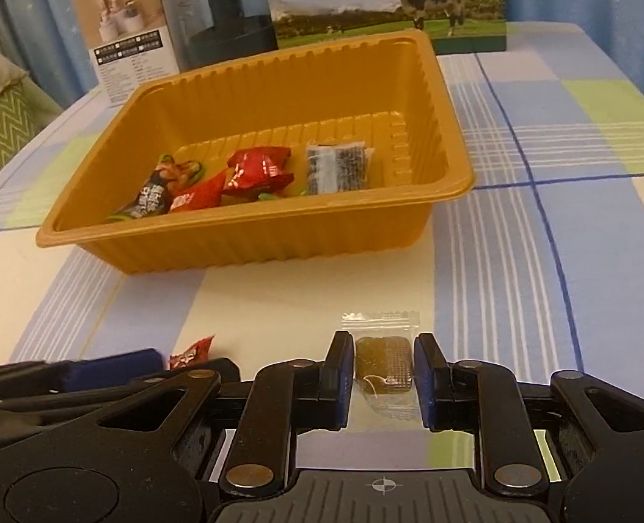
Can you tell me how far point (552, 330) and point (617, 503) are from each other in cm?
18.2

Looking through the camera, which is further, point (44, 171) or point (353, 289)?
point (44, 171)

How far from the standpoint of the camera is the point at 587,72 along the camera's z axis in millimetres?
397

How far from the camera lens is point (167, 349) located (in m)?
0.258

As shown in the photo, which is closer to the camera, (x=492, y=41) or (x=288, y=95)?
(x=288, y=95)

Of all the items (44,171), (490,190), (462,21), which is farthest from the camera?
(44,171)

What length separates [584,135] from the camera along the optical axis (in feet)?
1.031

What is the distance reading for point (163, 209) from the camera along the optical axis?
31.9 centimetres

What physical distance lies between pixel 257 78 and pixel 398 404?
327 mm

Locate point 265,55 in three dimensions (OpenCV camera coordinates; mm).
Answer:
(-53, -176, 367)

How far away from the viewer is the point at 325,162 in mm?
310

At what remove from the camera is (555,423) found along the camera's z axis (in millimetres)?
77

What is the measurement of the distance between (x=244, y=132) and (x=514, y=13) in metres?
0.466

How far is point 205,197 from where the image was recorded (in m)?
0.309

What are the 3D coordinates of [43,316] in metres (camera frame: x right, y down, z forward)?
(-0.216, 0.044, 0.303)

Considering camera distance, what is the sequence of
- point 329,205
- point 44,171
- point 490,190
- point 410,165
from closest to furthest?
point 329,205
point 490,190
point 410,165
point 44,171

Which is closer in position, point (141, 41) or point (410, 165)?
point (410, 165)

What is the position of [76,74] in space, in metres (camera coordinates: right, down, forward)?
(-0.799, -0.567, 1.206)

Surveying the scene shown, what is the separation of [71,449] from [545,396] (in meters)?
0.088

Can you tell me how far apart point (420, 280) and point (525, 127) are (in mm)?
186

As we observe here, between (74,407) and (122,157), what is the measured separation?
0.899 ft

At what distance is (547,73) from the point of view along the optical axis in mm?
408

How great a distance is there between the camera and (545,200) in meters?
0.275
